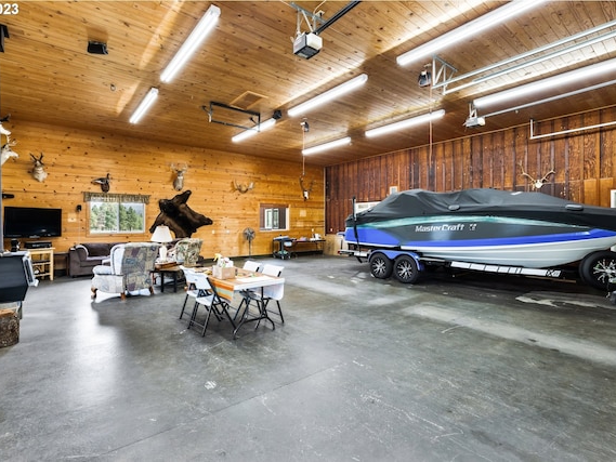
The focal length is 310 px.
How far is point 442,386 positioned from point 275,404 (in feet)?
4.76

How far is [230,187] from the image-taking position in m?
11.5

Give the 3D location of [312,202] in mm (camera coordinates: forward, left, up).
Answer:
(13953, -203, 1248)

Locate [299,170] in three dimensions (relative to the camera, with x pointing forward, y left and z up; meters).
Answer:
(13.45, 0.36, 2.59)

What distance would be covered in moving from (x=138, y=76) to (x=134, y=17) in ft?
5.81

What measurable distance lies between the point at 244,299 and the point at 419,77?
462 cm

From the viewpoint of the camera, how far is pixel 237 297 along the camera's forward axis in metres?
5.88

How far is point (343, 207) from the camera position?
13.4 m

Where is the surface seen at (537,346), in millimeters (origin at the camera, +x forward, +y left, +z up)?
(3561, -2654, -1339)

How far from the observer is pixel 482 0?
364 cm

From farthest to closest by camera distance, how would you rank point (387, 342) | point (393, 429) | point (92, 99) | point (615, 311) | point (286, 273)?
point (286, 273) → point (92, 99) → point (615, 311) → point (387, 342) → point (393, 429)

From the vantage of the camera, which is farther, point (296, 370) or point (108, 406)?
point (296, 370)

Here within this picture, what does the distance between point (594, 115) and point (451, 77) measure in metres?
4.43

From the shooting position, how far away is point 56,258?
8.40 metres

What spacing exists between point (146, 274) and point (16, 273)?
2438 millimetres

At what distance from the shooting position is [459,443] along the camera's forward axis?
6.59ft

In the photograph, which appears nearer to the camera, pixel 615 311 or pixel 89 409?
pixel 89 409

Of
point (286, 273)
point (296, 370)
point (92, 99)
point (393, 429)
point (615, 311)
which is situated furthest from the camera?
point (286, 273)

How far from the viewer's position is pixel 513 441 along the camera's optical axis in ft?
6.61

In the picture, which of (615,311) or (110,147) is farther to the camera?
(110,147)

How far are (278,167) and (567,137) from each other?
9237 millimetres

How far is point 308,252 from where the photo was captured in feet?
45.0

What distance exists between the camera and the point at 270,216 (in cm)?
1313
